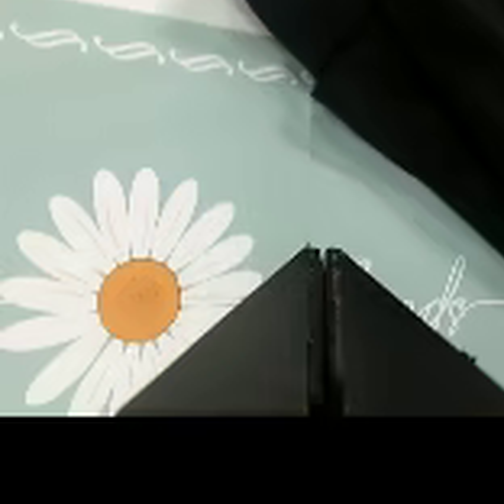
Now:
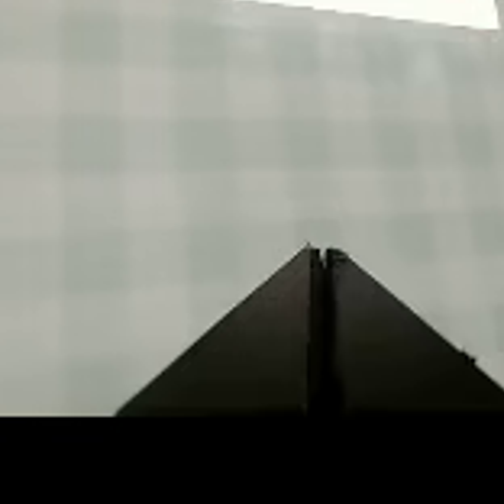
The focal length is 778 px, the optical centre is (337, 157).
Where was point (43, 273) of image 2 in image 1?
out of view
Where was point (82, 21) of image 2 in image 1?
out of view
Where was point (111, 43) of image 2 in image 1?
out of view
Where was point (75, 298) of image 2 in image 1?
out of view
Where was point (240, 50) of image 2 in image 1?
out of view
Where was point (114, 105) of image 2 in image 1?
out of view
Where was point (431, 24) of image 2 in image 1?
out of view
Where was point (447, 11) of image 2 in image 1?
out of view
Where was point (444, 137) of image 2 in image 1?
out of view
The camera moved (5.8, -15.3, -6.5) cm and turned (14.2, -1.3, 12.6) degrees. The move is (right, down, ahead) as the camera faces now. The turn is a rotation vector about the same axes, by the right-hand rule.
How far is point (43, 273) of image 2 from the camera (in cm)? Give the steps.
Match in image 1: out of view, so can't triangulate
Depth by eye ≈ 46.1 cm
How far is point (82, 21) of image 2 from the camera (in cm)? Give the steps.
Match in image 1: out of view, so can't triangulate
Depth by eye ≈ 52.6 cm
